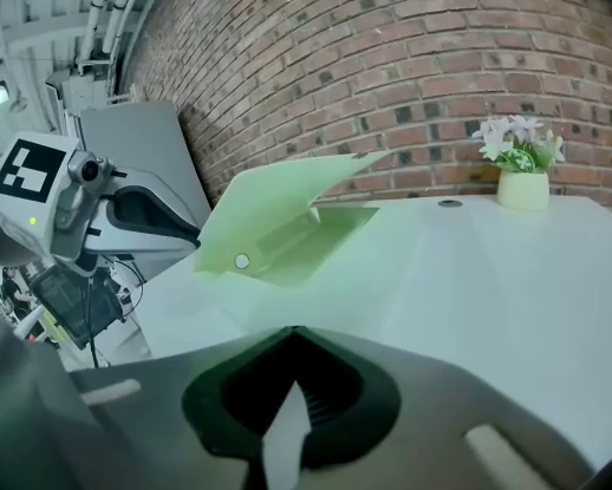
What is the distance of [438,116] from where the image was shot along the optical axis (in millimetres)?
344

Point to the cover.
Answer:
(271, 228)

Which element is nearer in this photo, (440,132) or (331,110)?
(440,132)

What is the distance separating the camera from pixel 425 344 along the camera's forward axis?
13.6 centimetres

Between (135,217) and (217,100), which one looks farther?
(217,100)

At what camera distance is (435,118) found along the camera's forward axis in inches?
13.83

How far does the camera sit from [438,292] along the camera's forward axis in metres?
0.180

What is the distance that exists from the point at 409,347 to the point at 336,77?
2.087ft

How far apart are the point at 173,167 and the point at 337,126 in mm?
796

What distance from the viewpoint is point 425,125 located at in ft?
1.224

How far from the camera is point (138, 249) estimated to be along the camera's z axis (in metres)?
0.114

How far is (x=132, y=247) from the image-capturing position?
0.363 feet

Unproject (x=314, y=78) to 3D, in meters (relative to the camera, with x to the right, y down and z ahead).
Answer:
(0.036, -0.509, 0.426)

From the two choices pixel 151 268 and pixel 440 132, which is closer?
pixel 440 132

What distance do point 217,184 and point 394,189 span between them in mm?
868

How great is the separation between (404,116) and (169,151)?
3.283ft

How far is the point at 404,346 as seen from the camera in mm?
143

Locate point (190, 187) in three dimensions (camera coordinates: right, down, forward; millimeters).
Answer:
(-607, -307, 810)
